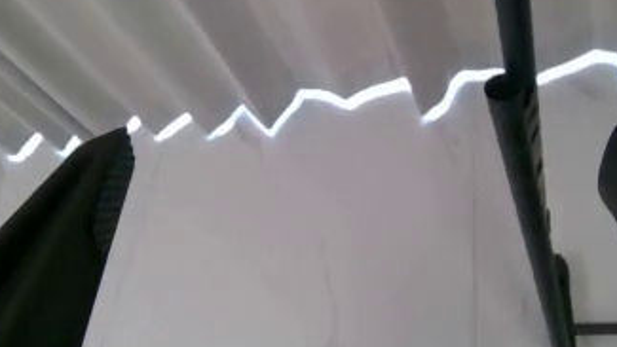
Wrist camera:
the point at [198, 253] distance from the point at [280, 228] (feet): 0.7
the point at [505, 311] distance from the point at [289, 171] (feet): 1.9
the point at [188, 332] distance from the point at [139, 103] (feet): 1.9
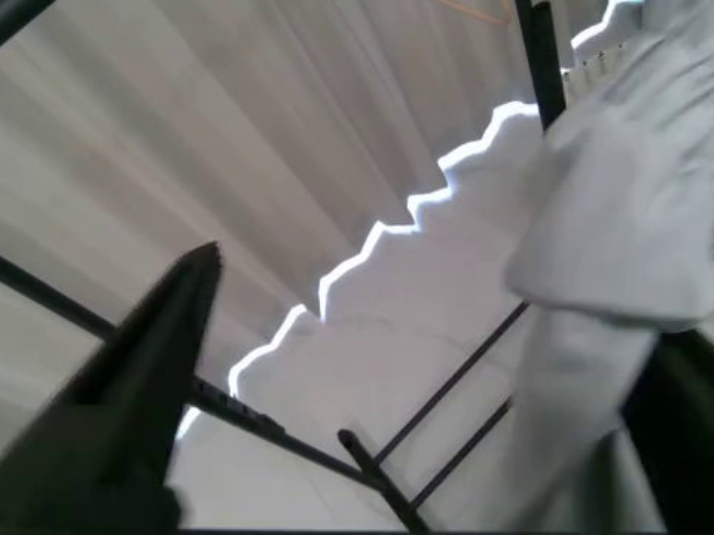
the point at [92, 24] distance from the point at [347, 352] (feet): 3.3
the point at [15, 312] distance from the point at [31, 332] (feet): 0.2
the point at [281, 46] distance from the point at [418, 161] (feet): 1.9
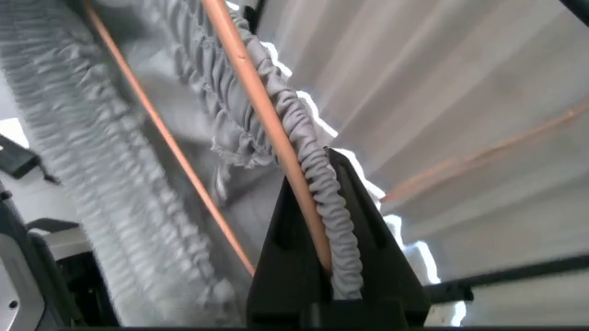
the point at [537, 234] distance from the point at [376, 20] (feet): 3.1
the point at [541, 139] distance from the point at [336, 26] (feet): 2.9
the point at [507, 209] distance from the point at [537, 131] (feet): 0.9
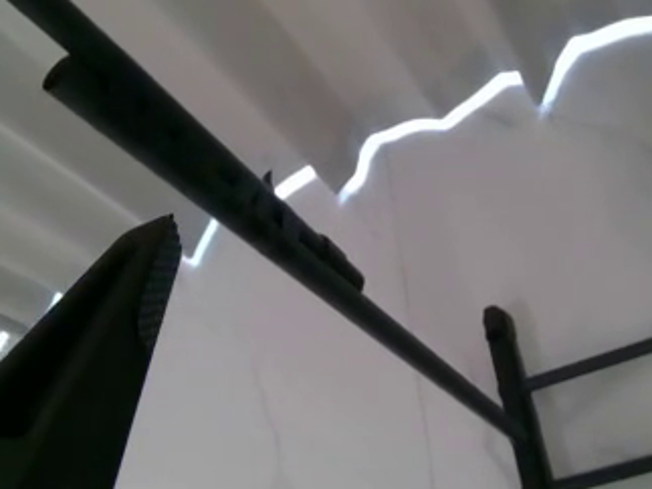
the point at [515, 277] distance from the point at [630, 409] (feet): 0.9
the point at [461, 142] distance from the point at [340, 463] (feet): 1.9
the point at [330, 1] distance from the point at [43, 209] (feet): 2.3
